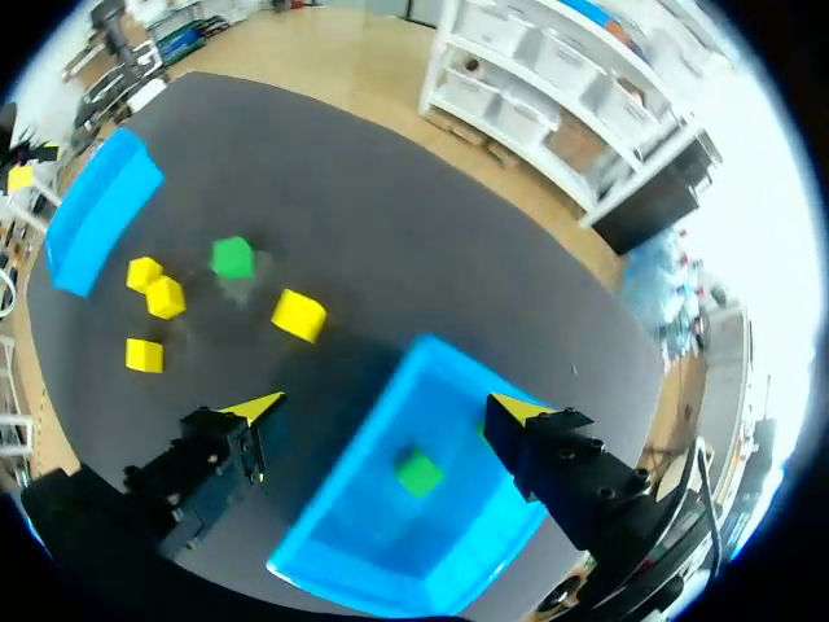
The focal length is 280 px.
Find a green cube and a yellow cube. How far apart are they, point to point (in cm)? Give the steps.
Green cube: at (419, 473), depth ≈ 18.0 cm
Yellow cube: at (298, 314), depth ≈ 20.7 cm
Difference across the image ≈ 15.4 cm
Depth difference = 20.7 - 18.0 = 2.7 cm
Straight-line distance = √(difference across the image² + depth difference²) = √(15.4² + 2.7²) = 15.6 cm
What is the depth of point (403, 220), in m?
0.271
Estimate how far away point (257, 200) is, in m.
0.258
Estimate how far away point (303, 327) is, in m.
0.206
